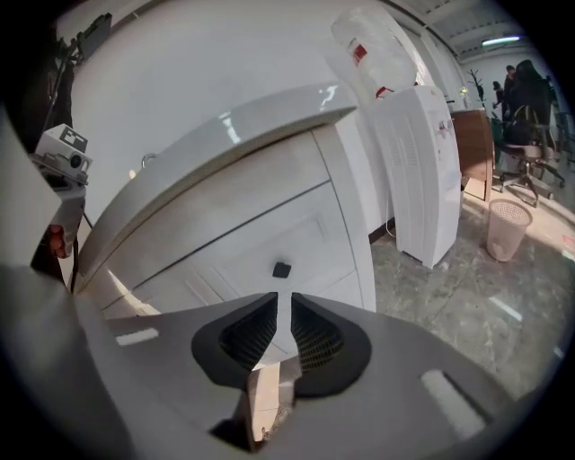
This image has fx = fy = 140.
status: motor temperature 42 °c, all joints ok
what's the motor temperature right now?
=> 42 °c
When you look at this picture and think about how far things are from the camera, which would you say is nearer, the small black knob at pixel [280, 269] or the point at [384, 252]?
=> The small black knob at pixel [280, 269], by the look of it.
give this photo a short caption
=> gripper facing a white cabinet
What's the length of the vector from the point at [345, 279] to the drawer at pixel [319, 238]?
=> Somewhere around 0.147 m.
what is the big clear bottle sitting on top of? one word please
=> dispenser
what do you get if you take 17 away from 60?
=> 60 minus 17 is 43.
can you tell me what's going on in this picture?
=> a wide-angle view past a gripper's dark fingers shows a white cabinet with a countertop, a water dispenser beside it, and an office area with a chair in the background.
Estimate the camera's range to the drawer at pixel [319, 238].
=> Depth: 0.262 m.
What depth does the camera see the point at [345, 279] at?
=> I'd say 0.311 m.
